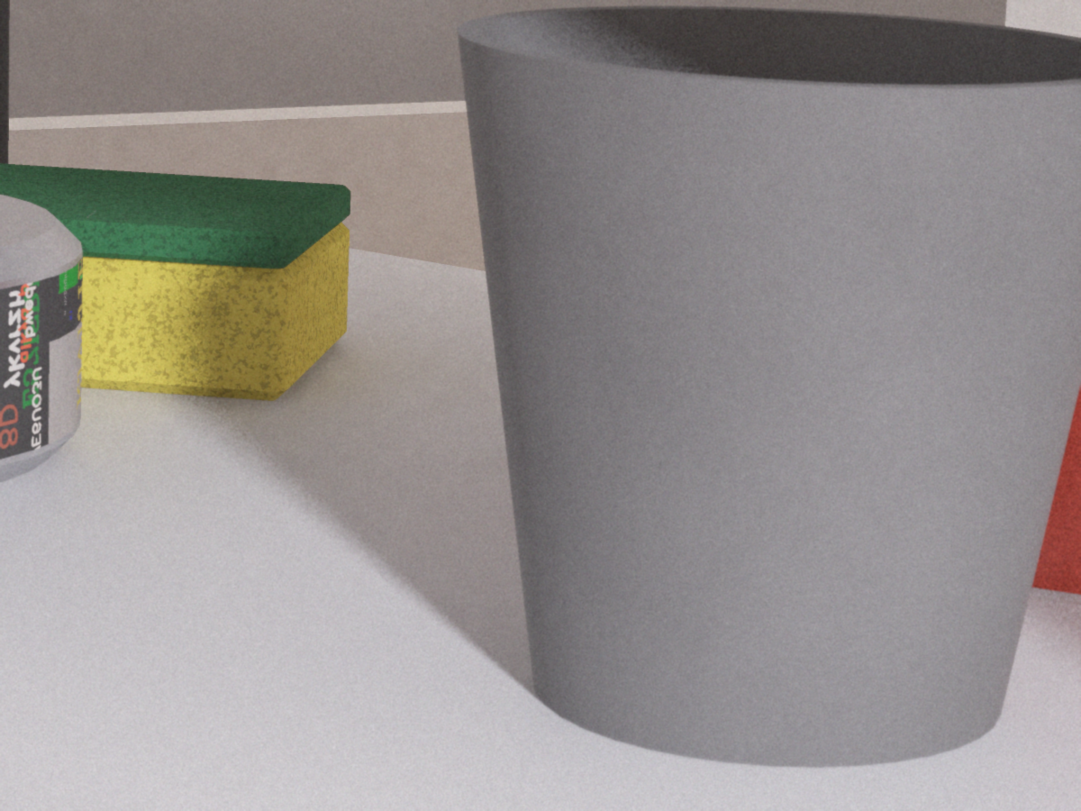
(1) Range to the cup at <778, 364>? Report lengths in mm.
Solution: 362 mm.
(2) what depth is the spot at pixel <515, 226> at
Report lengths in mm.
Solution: 376 mm.
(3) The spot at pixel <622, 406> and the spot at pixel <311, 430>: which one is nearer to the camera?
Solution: The spot at pixel <622, 406>.
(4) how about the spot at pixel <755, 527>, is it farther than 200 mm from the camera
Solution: Yes.
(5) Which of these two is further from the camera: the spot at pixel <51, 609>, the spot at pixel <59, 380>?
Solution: The spot at pixel <59, 380>.
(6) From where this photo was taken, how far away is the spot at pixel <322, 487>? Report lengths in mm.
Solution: 498 mm.
